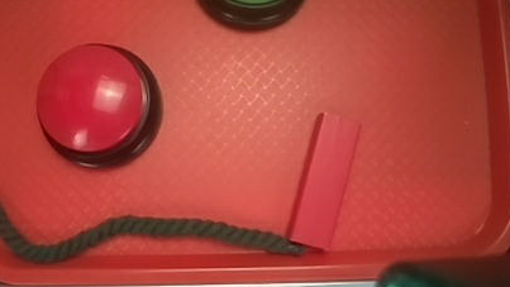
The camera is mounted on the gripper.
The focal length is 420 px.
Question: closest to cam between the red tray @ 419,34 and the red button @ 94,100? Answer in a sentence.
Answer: Out of the red tray @ 419,34 and the red button @ 94,100, closest to the camera is the red button.

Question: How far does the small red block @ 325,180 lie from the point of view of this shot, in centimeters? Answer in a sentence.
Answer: The camera sees the small red block @ 325,180 at a depth of 29 centimeters.

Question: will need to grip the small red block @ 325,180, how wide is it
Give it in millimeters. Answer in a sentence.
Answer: To fit around the small red block @ 325,180, the fingers should spread 31 millimeters.

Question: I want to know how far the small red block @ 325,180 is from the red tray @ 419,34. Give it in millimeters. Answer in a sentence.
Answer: In the real scene, the small red block @ 325,180 and the red tray @ 419,34 are separated by 137 millimeters, point to point.

